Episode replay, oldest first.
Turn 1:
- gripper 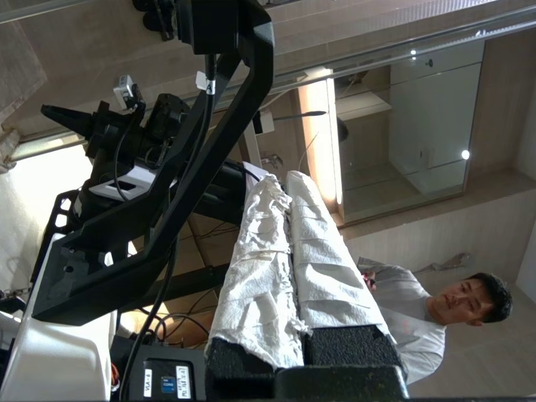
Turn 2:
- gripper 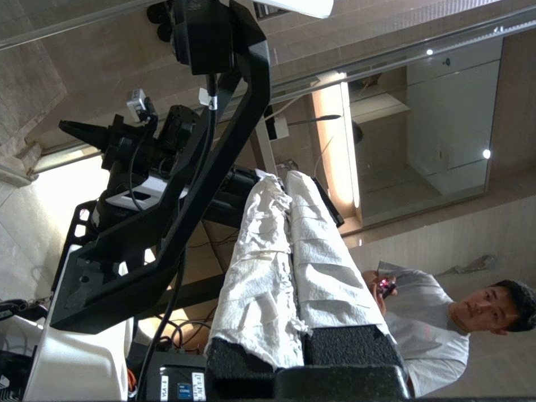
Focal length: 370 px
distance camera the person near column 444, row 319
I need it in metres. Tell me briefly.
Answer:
1.36 m or so.
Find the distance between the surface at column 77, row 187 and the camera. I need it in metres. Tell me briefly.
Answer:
Somewhere near 1.49 m.
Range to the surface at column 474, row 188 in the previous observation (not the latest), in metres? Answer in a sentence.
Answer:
The camera is 2.03 m from the surface at column 474, row 188 in the previous observation (not the latest).
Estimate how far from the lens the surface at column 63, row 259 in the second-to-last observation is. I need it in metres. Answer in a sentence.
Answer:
It's roughly 0.34 m from the lens.
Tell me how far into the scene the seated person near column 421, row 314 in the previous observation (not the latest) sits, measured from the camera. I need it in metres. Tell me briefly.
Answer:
Approximately 1.41 m.
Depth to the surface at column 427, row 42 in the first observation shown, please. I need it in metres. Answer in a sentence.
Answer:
The depth is 1.21 m.
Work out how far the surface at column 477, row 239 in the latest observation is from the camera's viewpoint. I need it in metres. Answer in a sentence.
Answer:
The depth is 1.99 m.
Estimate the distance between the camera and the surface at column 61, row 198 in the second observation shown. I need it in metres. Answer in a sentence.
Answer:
The surface at column 61, row 198 in the second observation shown sits about 1.38 m away.
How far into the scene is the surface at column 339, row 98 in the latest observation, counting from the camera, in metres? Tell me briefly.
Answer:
1.66 m, roughly.
